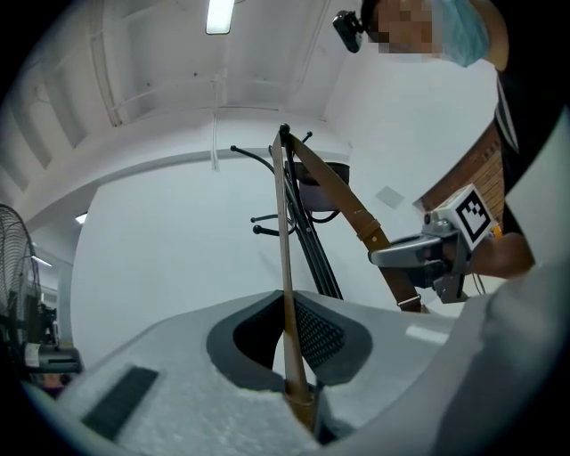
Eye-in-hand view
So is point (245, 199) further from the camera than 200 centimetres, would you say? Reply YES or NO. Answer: NO
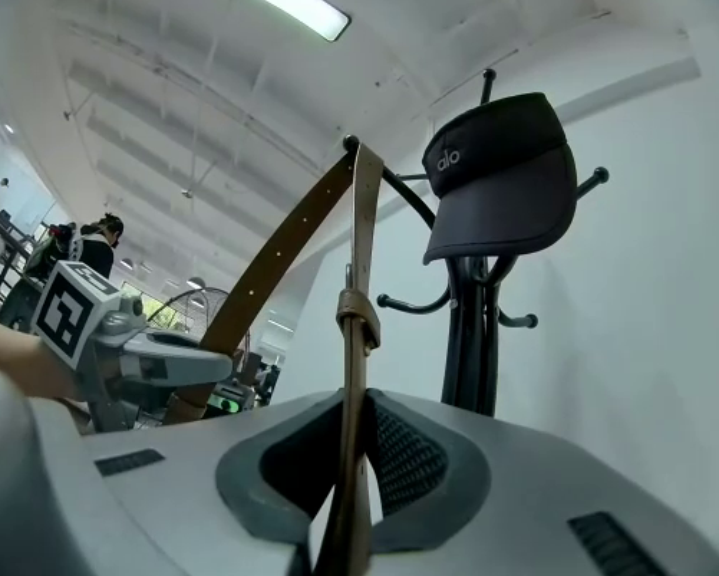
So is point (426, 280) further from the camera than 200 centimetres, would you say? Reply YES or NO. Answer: NO
